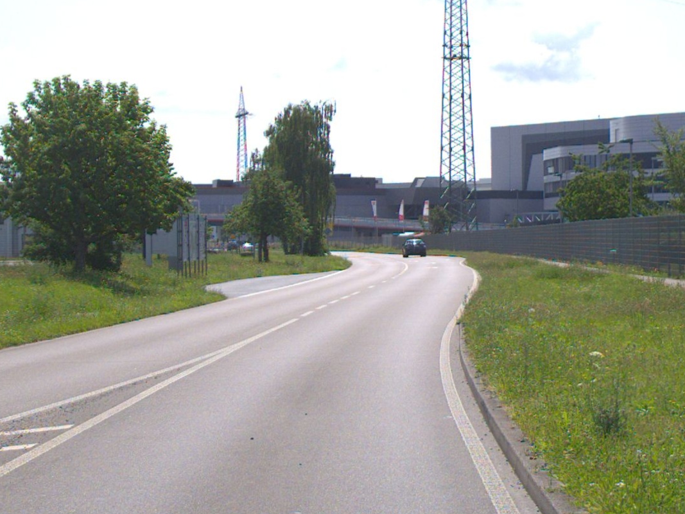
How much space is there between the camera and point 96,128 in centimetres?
6613

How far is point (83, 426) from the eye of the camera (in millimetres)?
18470

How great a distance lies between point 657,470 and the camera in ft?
40.7

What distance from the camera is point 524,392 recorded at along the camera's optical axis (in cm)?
1914

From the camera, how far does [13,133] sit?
65931 mm

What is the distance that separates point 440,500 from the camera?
12919mm

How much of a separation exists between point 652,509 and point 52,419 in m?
9.45

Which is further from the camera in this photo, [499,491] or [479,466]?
[479,466]

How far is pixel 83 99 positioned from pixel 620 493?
57.4 m

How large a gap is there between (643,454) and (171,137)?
222ft

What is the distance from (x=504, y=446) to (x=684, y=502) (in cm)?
539

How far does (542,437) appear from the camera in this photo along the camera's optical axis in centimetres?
1524

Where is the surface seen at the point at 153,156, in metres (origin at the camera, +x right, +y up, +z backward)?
(-5.72, 3.01, -66.45)

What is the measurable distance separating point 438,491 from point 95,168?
5310 cm

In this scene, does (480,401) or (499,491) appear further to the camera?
(480,401)

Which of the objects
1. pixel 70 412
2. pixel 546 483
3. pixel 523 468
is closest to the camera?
pixel 546 483

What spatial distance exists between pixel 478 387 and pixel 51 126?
4725 cm

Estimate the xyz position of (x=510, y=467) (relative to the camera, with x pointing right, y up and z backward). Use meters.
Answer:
(1.13, -1.41, -14.86)

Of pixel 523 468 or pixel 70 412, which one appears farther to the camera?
pixel 70 412

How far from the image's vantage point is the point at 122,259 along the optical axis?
74.8 metres

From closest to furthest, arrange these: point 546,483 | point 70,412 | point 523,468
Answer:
point 546,483
point 523,468
point 70,412

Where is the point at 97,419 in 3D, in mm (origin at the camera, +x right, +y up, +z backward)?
(-2153, -1420, -19313)

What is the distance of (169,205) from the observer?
66.3 metres
